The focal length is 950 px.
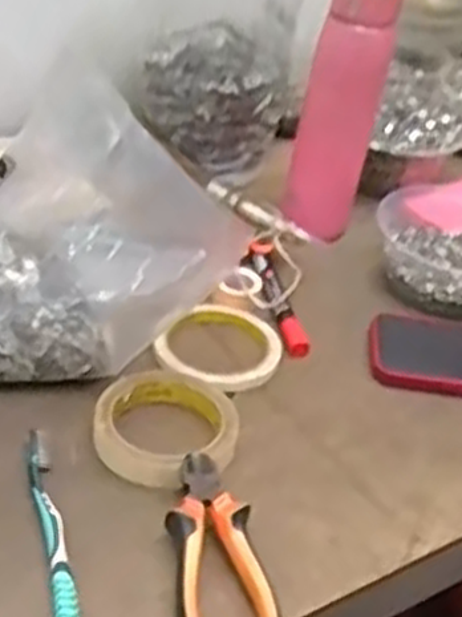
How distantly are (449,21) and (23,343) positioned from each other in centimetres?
73.1

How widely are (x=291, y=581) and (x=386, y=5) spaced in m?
0.461

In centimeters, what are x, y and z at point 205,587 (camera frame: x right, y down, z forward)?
(-1.4, 16.5, 54.7)

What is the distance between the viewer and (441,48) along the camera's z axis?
1.166 m

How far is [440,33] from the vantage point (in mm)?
1171

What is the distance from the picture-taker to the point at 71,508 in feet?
1.943

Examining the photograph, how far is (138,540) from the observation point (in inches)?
22.97

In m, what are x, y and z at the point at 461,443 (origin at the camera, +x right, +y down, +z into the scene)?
(0.167, 0.100, 0.707)

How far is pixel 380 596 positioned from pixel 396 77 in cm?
64.2

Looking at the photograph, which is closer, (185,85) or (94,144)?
(94,144)

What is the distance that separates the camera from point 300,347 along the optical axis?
2.446ft

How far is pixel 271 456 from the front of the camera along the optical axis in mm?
660

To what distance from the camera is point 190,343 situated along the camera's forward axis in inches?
29.41

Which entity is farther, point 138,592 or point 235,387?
point 235,387

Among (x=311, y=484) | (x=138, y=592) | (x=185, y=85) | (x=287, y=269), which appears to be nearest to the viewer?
(x=138, y=592)

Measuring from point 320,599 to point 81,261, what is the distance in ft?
0.922

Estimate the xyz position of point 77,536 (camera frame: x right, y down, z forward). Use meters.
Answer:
(-0.095, 0.142, 0.575)

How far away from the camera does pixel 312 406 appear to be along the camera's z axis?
0.709m

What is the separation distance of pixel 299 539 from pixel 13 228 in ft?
1.005

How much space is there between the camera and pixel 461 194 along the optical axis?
948 millimetres

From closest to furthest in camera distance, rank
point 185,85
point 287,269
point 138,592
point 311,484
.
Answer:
point 138,592, point 311,484, point 287,269, point 185,85

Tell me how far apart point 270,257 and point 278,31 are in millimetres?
223

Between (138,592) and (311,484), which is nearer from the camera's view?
(138,592)
